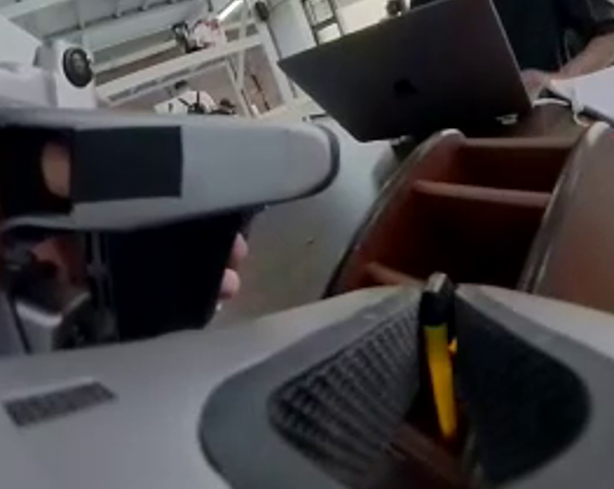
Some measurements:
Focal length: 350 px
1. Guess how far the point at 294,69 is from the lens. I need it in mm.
438
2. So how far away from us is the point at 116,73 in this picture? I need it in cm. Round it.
532
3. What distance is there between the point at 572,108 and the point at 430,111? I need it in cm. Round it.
21
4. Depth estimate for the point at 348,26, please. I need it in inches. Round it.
188
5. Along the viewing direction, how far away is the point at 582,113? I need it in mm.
353
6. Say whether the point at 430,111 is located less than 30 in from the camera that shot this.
yes
